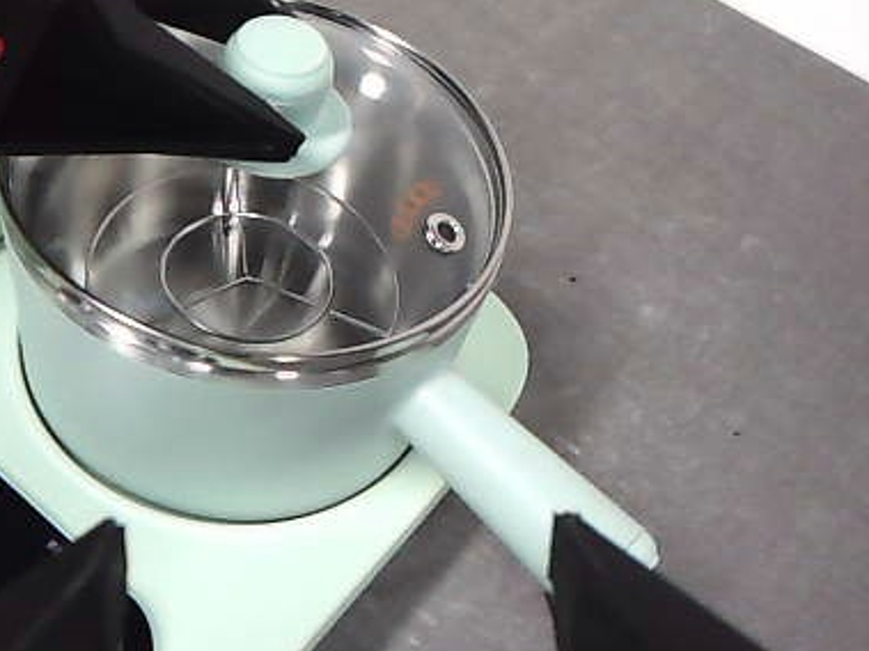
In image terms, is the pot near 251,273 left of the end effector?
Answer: Yes
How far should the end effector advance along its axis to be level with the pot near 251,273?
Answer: 22.1cm
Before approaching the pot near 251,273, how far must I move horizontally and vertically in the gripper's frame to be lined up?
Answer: Left: 2.9cm / down: 4.3cm
